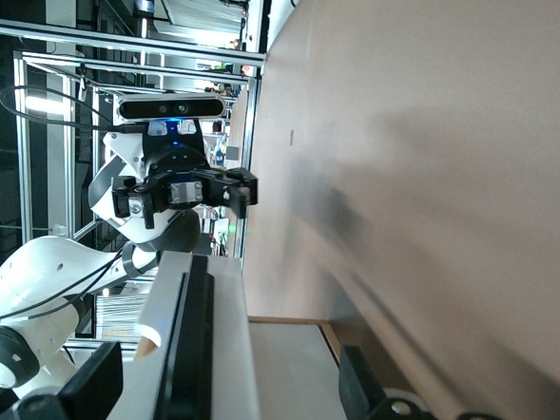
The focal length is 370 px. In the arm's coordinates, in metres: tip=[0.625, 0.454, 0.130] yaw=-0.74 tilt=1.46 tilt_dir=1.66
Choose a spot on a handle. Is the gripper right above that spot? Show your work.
Handle: pixel (187, 369)
Spot straight below the gripper: (497, 357)
Error right in the picture: about -0.039 m
Error up in the picture: about 0.001 m
Picture right, in the arm's axes = (cos(yaw), sin(yaw)) = (cos(-0.74), sin(-0.74)) = (0.738, -0.674)
Picture up, in the arm's axes = (-sin(yaw), cos(yaw)) = (0.674, 0.738)
Move = error right * picture right + error up * picture up = -0.039 * (0.738, -0.674) + 0.001 * (0.674, 0.738) = (-0.028, 0.027) m
Goal = tip + move = (0.625, 0.454) + (-0.028, 0.027) = (0.597, 0.481) m
Distance to move = sqrt((-0.028)^2 + 0.027^2) = 0.039 m
Lined up (within 0.02 m)? 0.039 >= 0.02, so no
